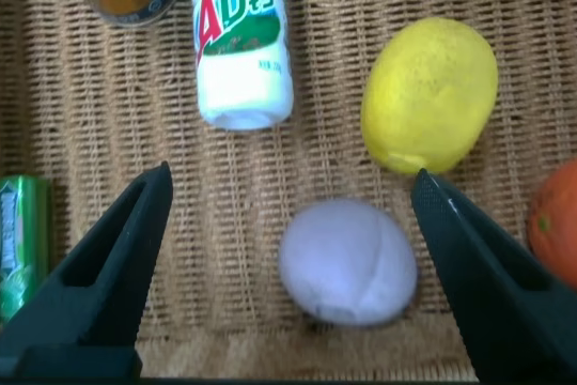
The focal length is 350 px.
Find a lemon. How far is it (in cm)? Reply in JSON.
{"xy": [430, 93], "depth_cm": 15.7}
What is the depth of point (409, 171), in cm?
17.5
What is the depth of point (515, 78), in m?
0.209
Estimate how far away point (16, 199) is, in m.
0.194
